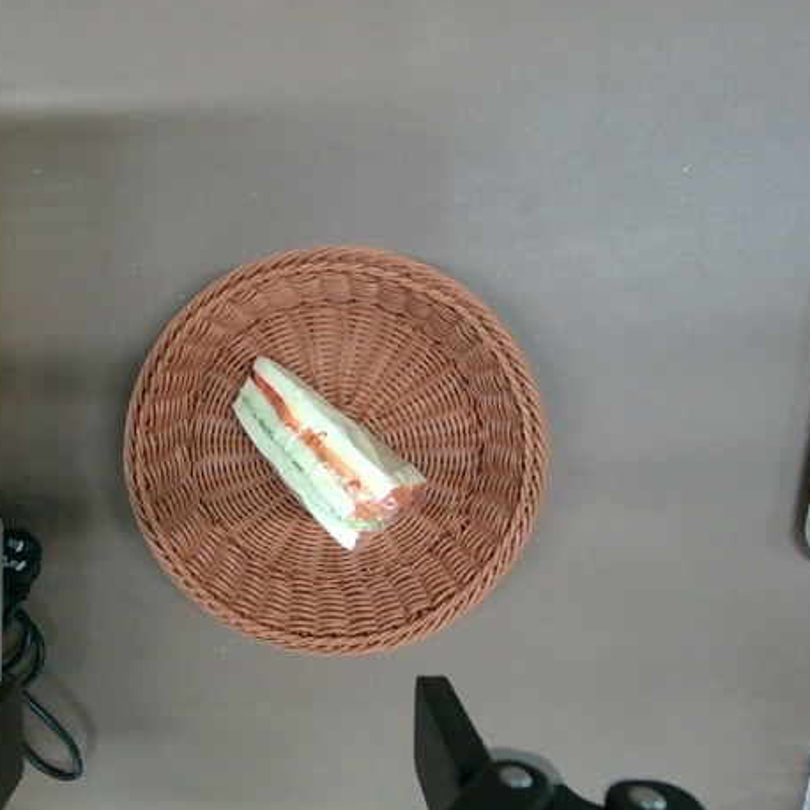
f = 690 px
Quick check: is the round reddish-brown basket at (213, 563) less than 59 centimeters wide?
A: No
B: Yes
Answer: B
how far and which way, in camera directions (left/right, up/down, forward/back), is the sandwich at (324, 453) from the round reddish-brown basket at (213, 563)?
A: right by 8.2 centimeters / down by 8.7 centimeters / back by 9.0 centimeters
B: left by 8.2 centimeters / up by 8.7 centimeters / back by 9.0 centimeters
C: right by 8.2 centimeters / up by 8.7 centimeters / back by 9.0 centimeters
D: left by 8.2 centimeters / down by 8.7 centimeters / back by 9.0 centimeters
Answer: C
